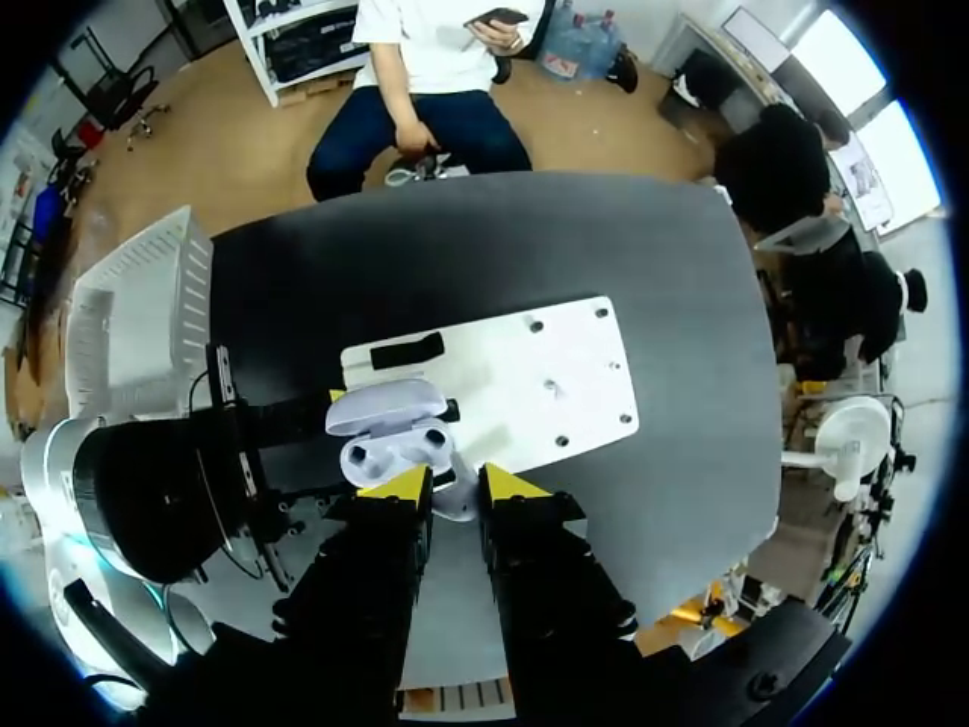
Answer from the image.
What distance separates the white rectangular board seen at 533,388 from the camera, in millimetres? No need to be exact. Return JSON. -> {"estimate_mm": 318}
